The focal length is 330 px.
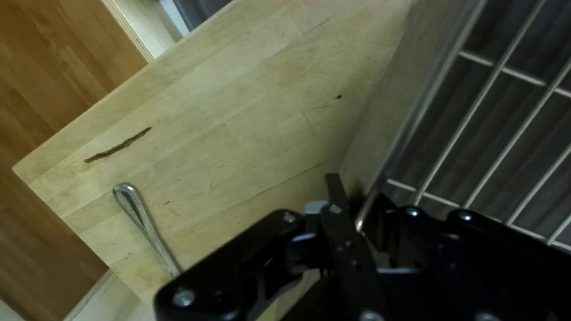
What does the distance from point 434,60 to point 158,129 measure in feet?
0.746

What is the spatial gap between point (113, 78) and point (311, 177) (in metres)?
1.285

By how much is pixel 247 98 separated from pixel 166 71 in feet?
0.219

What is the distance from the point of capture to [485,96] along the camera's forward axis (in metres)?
0.189

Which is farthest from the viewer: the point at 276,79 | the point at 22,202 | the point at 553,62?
the point at 22,202

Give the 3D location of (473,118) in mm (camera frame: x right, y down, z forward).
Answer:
(111, -26, 195)

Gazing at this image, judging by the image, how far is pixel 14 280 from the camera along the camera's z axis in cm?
190.2

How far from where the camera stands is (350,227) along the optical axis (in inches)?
4.38

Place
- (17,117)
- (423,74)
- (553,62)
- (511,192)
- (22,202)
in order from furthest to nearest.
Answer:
(22,202), (17,117), (511,192), (553,62), (423,74)

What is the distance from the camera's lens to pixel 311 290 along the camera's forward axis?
0.292ft

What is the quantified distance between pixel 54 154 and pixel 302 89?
24.3 cm

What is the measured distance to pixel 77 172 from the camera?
1.028 ft

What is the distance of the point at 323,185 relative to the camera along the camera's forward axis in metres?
0.280

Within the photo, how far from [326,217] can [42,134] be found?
1.748 meters

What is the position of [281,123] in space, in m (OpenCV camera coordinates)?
(-0.005, -0.031, 0.261)

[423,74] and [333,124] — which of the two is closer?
[423,74]

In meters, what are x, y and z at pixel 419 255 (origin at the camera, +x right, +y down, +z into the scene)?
(0.038, 0.027, 0.094)

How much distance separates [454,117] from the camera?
196mm

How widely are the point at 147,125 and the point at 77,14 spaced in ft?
4.073

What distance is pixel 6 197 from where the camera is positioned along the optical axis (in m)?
1.616

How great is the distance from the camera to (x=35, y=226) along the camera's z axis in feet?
5.489

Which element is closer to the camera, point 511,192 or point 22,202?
point 511,192
